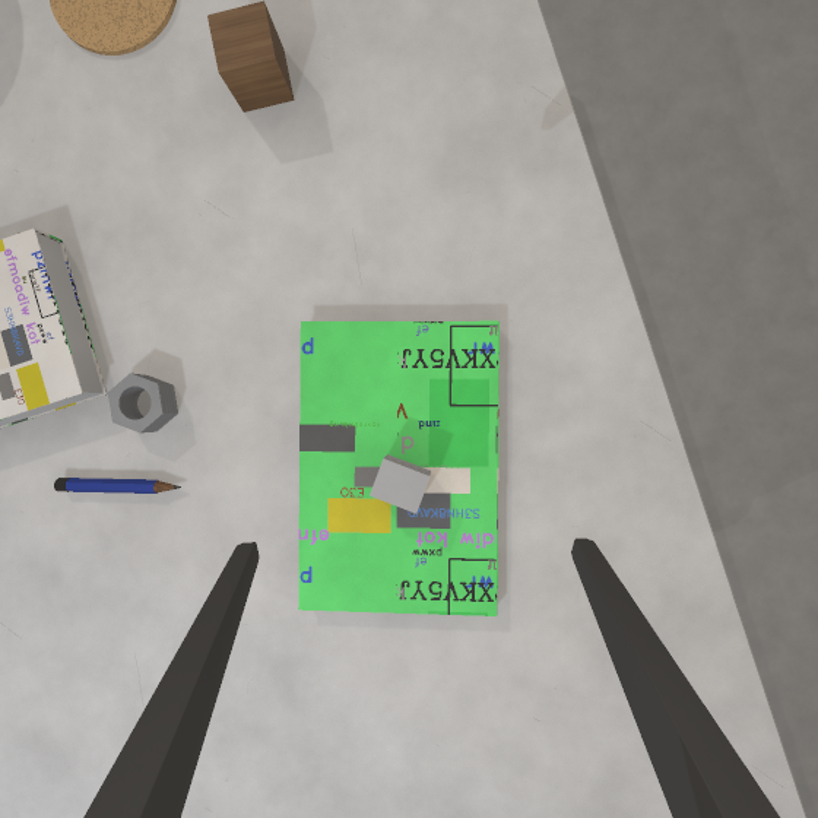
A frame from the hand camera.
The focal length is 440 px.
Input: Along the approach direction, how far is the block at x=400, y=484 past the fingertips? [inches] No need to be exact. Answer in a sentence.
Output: Ignoring sideways offset, the block at x=400, y=484 is ahead of the fingertips along the gripper's pointing direction by 5 inches.
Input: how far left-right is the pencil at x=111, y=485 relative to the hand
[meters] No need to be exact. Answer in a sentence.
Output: The lateral move that lines the hand up with the pencil at x=111, y=485 is 0.22 meters to the left.
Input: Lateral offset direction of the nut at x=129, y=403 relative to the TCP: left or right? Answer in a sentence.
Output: The lateral correction needed for the nut at x=129, y=403 is to the left.
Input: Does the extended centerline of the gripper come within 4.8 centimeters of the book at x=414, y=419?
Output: nope
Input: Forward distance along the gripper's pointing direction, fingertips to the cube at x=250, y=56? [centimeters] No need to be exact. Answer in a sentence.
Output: Along the gripper's pointing direction, the cube at x=250, y=56 lies ahead of the fingertips by 29 centimeters.
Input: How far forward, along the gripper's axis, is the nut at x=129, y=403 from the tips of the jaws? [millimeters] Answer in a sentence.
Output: The gripper's remaining advance to be level with the nut at x=129, y=403 is 204 millimeters.
